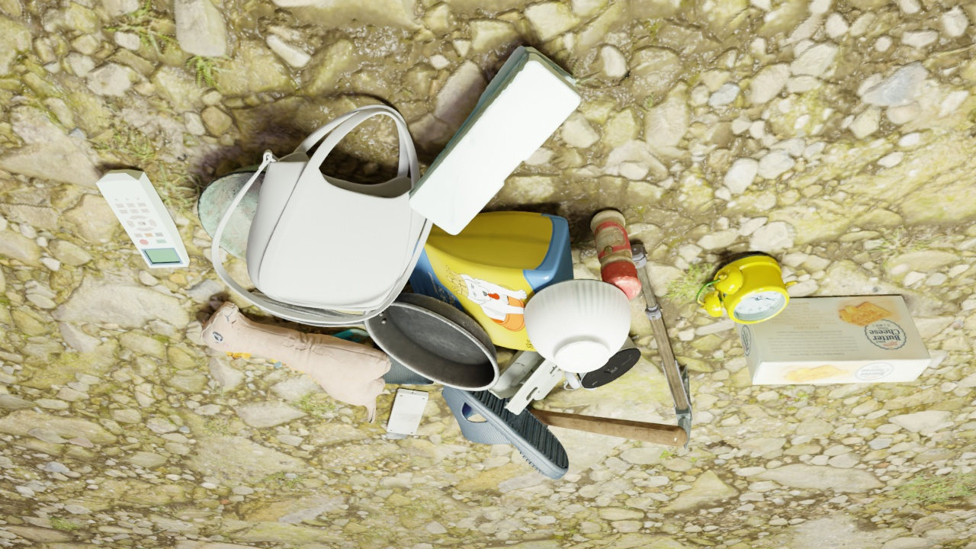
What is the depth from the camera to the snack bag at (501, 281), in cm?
84.4
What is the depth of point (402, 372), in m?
1.026
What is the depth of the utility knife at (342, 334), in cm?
103.0
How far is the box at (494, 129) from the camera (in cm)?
68.9
